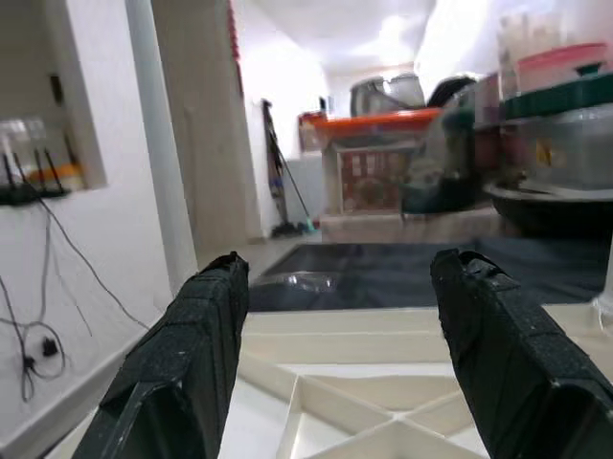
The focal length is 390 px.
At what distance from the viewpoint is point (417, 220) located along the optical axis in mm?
1102

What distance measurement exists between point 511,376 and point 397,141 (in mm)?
1081

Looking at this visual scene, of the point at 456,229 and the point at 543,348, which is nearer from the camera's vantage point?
the point at 543,348

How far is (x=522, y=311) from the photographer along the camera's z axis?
0.232 ft

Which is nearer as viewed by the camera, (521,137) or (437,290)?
(437,290)

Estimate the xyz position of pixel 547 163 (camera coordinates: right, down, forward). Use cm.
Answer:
(51.6, -13.4, 83.9)

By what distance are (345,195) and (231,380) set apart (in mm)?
1105

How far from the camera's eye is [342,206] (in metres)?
1.191

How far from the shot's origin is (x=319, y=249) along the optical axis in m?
0.845

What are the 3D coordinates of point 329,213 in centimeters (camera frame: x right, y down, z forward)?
(6.3, -3.7, 120.5)

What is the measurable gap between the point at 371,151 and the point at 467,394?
1.073 metres

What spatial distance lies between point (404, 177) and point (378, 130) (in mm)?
152

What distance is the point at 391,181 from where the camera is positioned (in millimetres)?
1127

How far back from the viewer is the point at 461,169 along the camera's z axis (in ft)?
3.624

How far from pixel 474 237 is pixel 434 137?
0.299 m

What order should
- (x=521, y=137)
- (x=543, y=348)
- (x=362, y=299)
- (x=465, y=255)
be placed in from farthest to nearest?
(x=521, y=137) > (x=362, y=299) > (x=465, y=255) > (x=543, y=348)

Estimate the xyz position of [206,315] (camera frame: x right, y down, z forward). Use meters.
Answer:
(-0.019, 0.017, 0.072)

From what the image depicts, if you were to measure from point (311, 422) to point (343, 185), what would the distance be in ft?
2.984

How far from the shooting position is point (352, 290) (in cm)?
61.7

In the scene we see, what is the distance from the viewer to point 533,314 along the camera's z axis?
0.230 ft

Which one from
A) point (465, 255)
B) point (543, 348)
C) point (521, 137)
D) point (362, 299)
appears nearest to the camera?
point (543, 348)

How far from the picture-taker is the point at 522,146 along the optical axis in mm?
1014

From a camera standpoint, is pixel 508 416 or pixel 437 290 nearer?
pixel 508 416
